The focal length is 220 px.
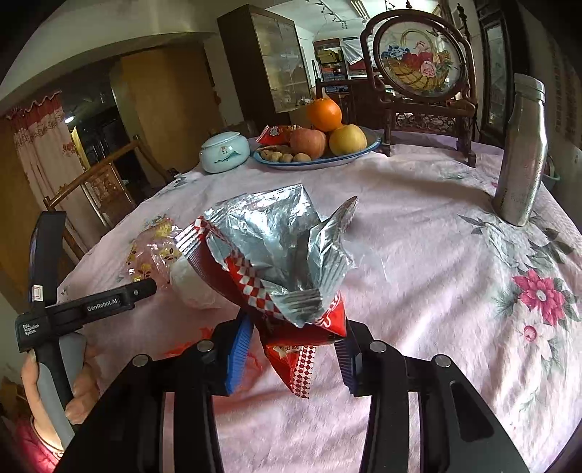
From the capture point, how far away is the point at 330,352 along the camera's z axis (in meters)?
0.15

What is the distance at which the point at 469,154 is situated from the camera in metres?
0.33

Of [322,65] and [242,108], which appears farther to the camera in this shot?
[322,65]

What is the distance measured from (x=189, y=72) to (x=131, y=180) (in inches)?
71.38

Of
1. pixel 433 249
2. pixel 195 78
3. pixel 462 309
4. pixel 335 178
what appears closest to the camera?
pixel 462 309

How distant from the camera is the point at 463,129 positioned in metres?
0.33

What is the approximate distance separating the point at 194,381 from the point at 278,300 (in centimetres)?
4.1

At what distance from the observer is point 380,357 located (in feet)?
0.23

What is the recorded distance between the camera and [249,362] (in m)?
0.16

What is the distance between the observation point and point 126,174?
2.54 metres

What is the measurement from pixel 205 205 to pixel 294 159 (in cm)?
19.3

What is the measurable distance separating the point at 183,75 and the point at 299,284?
2.56m

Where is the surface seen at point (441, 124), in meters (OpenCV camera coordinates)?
(0.332, -0.277, 0.362)

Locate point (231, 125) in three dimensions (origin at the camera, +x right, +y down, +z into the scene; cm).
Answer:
(-64.3, -129.1, 205.1)

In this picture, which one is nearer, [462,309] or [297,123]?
[462,309]

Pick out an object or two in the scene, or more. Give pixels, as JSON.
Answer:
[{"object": "clear wrapper", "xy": [152, 250]}, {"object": "steel bottle", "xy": [524, 153]}, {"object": "framed embroidery stand", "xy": [418, 73]}]

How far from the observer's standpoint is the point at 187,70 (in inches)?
62.33

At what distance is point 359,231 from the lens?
0.802ft
